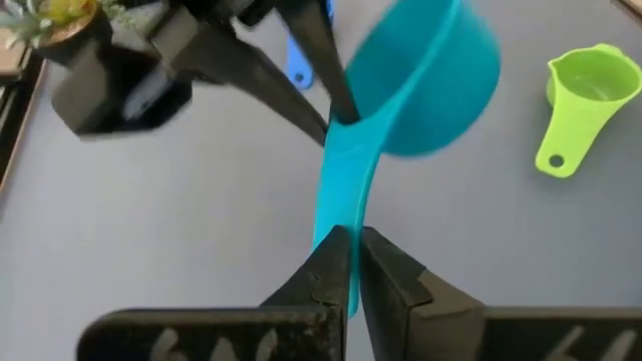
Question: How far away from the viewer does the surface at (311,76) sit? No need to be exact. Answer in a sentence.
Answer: Looking through the camera, the surface at (311,76) is about 365 mm away.

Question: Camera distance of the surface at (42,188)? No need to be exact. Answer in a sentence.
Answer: The range from the camera to the surface at (42,188) is 354 mm.

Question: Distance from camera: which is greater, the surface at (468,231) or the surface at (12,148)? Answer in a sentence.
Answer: Comparing the surface at (468,231) with the surface at (12,148), the object at greater depth is the surface at (12,148).

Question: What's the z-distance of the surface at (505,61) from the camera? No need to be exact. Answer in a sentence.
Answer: From the lens, the surface at (505,61) is about 343 mm away.

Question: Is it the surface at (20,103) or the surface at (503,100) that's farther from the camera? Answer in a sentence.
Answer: Of the pair the surface at (20,103) and the surface at (503,100), the one farther out is the surface at (20,103).

